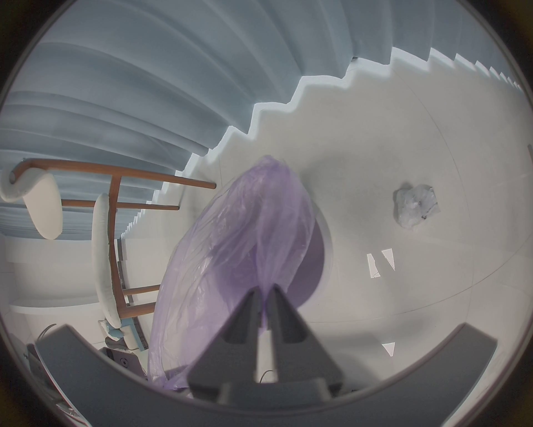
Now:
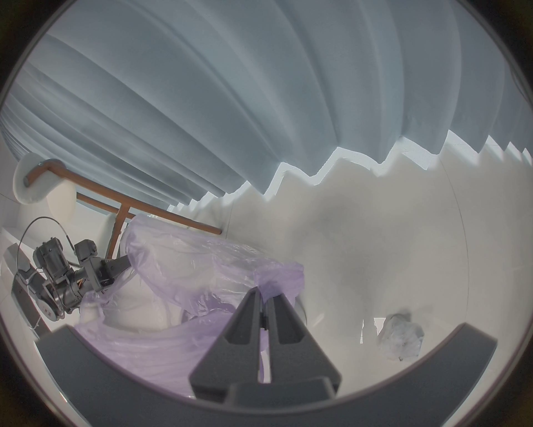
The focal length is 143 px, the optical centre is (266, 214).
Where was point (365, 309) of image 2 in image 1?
[371, 193]
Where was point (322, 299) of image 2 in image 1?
[331, 197]
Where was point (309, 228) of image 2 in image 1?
[298, 145]
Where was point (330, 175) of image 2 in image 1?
[302, 100]
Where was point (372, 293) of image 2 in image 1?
[371, 177]
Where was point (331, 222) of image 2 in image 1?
[315, 134]
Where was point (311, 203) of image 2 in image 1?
[292, 126]
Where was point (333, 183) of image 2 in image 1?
[307, 106]
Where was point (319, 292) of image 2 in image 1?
[326, 193]
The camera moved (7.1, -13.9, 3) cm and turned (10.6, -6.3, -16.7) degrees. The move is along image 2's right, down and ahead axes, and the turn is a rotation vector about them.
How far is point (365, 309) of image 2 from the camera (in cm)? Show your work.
In image 1: (371, 193)
Lens distortion: too large to triangulate
Depth ≈ 26.2 cm
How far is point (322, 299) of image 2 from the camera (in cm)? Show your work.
In image 1: (331, 197)
Lens distortion: too large to triangulate
Depth ≈ 32.6 cm
